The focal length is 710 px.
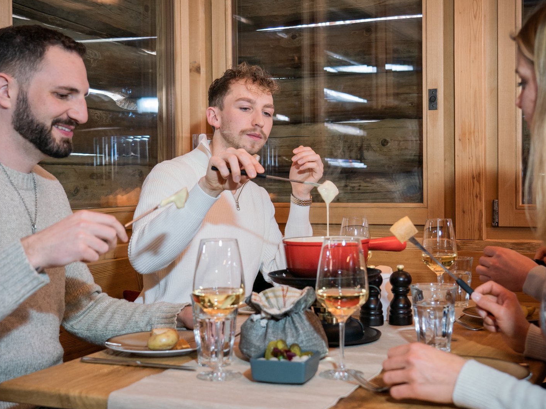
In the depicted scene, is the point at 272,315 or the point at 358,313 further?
the point at 358,313

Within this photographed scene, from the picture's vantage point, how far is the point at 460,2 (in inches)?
119

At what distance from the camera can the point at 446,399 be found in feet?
3.64

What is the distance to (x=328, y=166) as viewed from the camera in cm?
333

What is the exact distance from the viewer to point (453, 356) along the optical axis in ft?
3.77

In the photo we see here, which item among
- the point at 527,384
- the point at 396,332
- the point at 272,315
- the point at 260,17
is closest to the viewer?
the point at 527,384

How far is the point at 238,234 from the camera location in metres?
2.58

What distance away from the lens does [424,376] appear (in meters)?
1.13

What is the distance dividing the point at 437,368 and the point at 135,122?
2.31m

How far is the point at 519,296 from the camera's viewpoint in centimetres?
295

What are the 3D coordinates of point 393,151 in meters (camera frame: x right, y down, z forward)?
(0.55, -0.24, 3.23)

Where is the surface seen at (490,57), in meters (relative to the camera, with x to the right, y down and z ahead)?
(0.94, -0.63, 3.02)

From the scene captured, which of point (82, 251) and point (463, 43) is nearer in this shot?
point (82, 251)

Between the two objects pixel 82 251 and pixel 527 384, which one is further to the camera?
pixel 82 251

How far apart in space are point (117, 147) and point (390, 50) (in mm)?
1288

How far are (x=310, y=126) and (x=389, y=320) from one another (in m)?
1.69

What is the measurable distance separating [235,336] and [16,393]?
0.49m

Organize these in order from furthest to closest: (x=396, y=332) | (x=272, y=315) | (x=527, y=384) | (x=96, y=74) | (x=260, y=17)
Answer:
1. (x=260, y=17)
2. (x=96, y=74)
3. (x=396, y=332)
4. (x=272, y=315)
5. (x=527, y=384)

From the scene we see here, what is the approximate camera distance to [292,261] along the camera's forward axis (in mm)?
1689

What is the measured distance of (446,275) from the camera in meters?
2.07

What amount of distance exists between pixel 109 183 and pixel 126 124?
0.29 m

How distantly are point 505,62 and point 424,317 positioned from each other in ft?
6.05

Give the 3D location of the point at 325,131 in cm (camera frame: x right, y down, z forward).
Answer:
(25, -34, 335)
